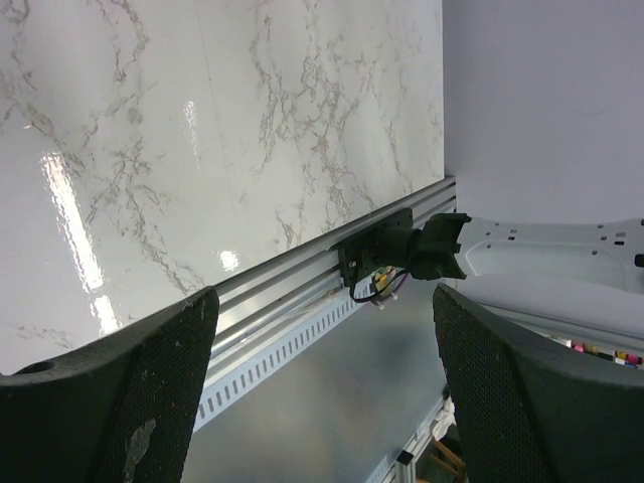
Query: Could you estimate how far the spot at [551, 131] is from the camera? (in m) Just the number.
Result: 0.693
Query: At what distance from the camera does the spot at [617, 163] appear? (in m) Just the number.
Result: 0.650
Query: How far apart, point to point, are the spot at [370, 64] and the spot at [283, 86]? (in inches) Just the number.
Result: 7.1
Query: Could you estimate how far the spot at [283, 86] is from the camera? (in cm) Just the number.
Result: 43.6
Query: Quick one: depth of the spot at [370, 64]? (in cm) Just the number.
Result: 55.5
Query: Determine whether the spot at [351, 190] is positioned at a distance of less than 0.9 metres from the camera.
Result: Yes
